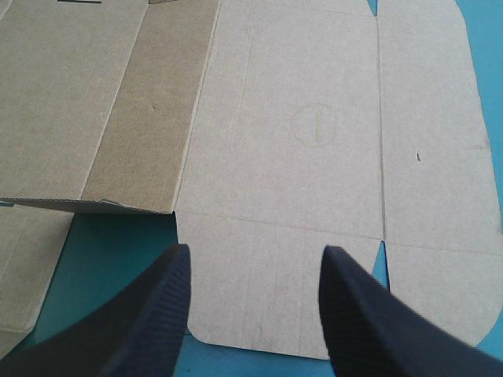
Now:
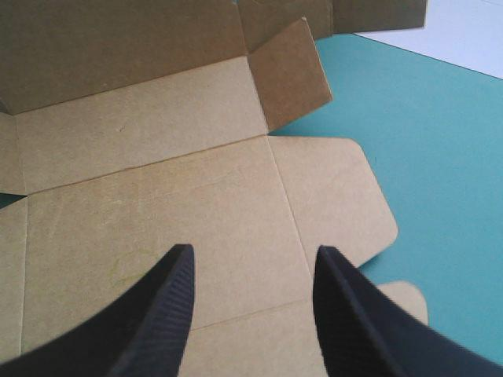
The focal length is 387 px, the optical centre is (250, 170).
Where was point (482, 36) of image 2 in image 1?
out of view
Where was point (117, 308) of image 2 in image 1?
on the gripper
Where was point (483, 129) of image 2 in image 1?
out of view
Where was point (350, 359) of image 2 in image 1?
on the gripper
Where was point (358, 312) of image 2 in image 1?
on the gripper
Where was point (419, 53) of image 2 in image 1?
out of view
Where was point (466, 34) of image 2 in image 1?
out of view
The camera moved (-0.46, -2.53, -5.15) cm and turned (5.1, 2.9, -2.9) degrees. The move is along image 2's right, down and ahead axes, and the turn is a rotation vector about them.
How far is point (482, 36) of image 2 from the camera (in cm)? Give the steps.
In image 1: out of view, so can't triangulate
Estimated depth ≈ 59.9 cm
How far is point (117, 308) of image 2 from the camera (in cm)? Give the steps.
In image 1: it moves with the camera, so can't triangulate
Estimated depth ≈ 8.2 cm
